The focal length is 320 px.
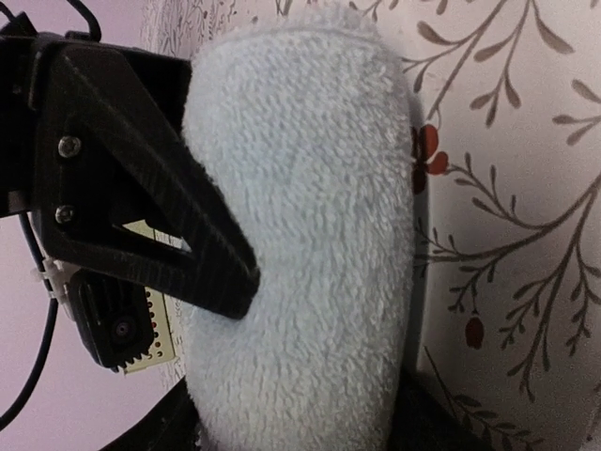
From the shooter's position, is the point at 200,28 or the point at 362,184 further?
the point at 200,28

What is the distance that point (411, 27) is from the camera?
7.7 centimetres

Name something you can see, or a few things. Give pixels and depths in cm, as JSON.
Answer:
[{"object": "light blue towel", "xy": [300, 254], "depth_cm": 6.0}]

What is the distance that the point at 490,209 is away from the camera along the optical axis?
6.6cm

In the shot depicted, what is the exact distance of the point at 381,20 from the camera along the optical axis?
3.33 inches

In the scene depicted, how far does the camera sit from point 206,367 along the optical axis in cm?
6.8

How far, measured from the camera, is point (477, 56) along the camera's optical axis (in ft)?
0.207

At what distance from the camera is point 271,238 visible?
6.1cm

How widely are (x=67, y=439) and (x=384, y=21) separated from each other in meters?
0.924

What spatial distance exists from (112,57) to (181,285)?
61mm

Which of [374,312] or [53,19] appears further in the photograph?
[53,19]

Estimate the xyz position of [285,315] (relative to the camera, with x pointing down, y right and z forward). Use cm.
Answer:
(1.8, -0.2, 6.0)

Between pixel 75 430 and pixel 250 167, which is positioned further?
pixel 75 430

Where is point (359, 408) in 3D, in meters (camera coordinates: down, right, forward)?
(0.040, 0.013, 0.060)

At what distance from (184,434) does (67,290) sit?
0.308 feet

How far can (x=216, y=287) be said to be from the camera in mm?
64

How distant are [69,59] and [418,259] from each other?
4.32 inches

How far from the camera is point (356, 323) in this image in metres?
0.060
